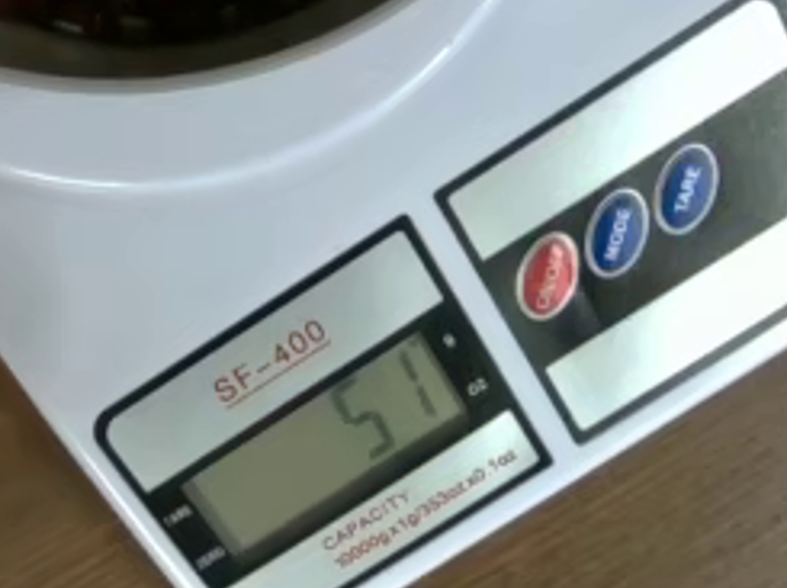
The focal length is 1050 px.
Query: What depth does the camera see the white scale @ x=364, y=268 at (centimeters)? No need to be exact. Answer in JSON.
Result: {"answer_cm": 19}
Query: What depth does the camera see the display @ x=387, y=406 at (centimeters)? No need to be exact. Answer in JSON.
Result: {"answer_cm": 19}
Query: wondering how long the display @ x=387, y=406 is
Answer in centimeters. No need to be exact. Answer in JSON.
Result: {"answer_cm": 5}
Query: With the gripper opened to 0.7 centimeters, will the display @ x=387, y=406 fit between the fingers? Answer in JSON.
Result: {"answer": false}
